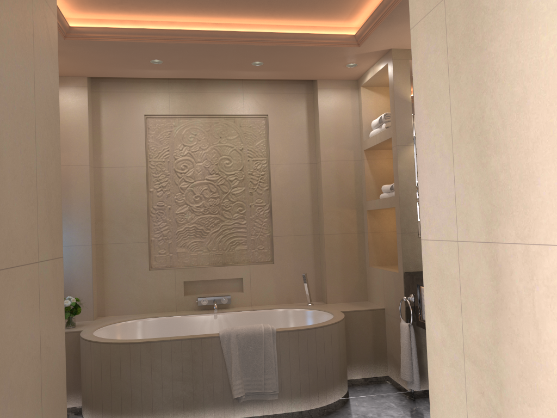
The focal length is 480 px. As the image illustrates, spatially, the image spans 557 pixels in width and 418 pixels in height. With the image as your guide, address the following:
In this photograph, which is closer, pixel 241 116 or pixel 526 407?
pixel 526 407

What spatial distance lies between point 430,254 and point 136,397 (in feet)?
7.68

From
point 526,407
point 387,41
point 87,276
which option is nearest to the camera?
point 526,407

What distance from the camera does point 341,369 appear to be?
3.42 meters

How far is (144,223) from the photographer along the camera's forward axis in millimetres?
4078

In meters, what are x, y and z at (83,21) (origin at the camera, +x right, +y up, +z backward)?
(-1.29, 1.24, -3.19)

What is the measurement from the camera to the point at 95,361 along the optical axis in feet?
10.2

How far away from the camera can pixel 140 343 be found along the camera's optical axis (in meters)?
3.02

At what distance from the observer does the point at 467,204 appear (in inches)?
46.7

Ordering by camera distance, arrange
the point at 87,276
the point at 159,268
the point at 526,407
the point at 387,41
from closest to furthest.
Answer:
the point at 526,407
the point at 387,41
the point at 87,276
the point at 159,268

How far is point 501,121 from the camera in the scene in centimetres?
105

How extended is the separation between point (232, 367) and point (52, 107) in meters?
2.21

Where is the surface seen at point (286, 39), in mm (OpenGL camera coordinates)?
(55, 1192, -3394)

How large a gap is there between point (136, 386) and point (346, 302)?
192 cm

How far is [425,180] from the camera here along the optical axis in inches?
55.1

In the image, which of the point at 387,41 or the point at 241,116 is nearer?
the point at 387,41

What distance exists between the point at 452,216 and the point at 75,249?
3.32 meters

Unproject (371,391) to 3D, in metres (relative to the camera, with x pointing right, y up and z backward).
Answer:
(0.67, -1.32, -3.50)

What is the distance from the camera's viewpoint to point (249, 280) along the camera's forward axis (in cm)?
421

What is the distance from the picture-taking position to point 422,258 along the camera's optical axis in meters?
1.43

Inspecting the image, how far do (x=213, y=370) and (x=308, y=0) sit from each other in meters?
2.44

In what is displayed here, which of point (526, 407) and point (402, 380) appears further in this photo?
point (402, 380)

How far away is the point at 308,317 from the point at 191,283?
1.05 metres
